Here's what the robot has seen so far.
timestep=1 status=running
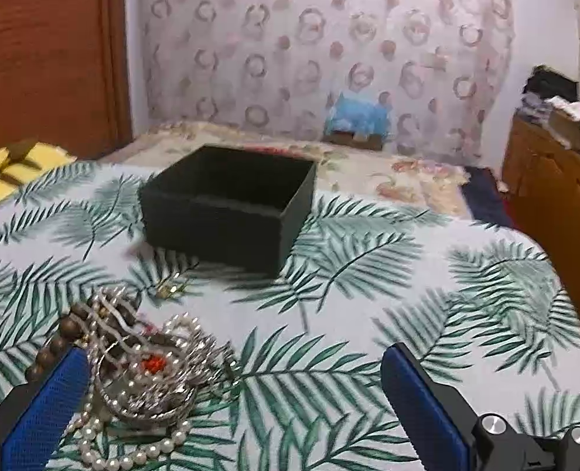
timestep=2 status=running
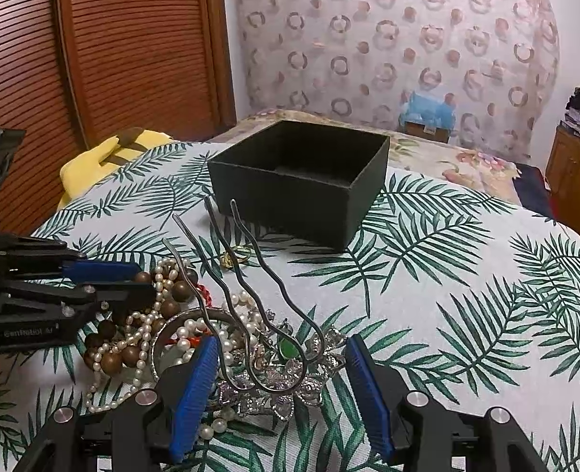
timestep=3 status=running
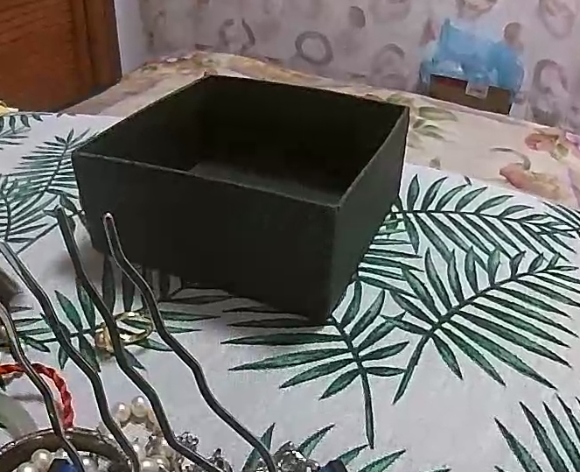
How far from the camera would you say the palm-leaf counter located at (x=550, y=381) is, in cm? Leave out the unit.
20.3
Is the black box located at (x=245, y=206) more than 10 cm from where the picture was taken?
Yes.
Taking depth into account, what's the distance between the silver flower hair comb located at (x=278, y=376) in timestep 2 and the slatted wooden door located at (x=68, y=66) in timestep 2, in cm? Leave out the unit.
100.0
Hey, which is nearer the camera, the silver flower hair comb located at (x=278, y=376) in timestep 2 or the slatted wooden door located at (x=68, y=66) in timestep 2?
silver flower hair comb
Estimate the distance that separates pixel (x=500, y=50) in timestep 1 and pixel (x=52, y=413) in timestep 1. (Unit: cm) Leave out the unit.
237.1
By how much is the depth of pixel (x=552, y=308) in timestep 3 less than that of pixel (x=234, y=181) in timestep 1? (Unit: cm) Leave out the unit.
14.5
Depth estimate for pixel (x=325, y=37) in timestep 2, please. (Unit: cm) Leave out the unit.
171.3
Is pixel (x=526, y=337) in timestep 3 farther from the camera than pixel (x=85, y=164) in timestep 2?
No.
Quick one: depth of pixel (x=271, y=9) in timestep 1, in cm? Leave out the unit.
182.2
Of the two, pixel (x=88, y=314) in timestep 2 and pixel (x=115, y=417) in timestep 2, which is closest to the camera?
pixel (x=115, y=417) in timestep 2
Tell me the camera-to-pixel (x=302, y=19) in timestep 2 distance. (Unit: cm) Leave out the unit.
167.8
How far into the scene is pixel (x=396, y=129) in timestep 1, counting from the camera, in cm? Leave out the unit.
206.2
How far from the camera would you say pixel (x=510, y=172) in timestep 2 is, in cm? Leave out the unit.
101.4
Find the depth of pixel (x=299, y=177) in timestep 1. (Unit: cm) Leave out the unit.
36.6
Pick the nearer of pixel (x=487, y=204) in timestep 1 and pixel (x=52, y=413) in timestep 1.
pixel (x=52, y=413) in timestep 1
